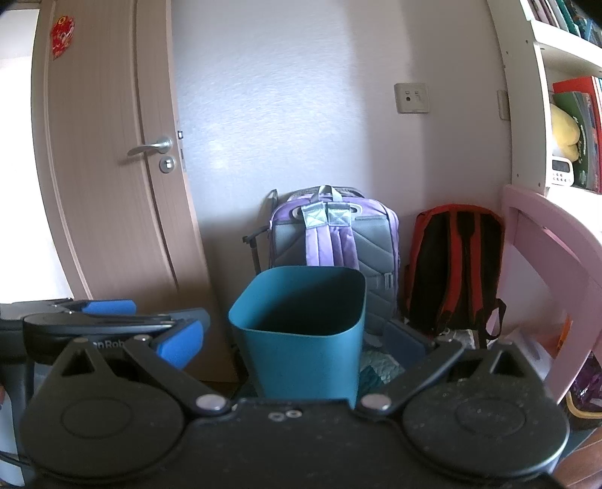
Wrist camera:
How far is the surface at (449, 330) from where the picture was taken, in mm? Return JSON. Answer: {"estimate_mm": 674}
Please compare the surface at (163, 221) and the surface at (454, 462) and say which is nearer to the camera. Return JSON. Answer: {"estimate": "surface at (454, 462)"}
I'd like to know which is nearer the camera: the surface at (493, 244) or the surface at (135, 181). Return JSON. Answer: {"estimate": "surface at (493, 244)"}
I want to know how far the surface at (316, 143) is from the camera. Answer in mm. Return JSON. Answer: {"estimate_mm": 733}
How far is it from the surface at (449, 330) over to the surface at (316, 143), in mm? Return JSON. Answer: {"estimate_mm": 641}
Estimate, in the real 3D scene, the distance from the surface at (493, 244) to the surface at (135, 181). Answer in mm. Return JSON. Answer: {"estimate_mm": 1087}
How far off is the surface at (268, 195) from whoever took this picture, in mm? Return JSON. Answer: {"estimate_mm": 841}
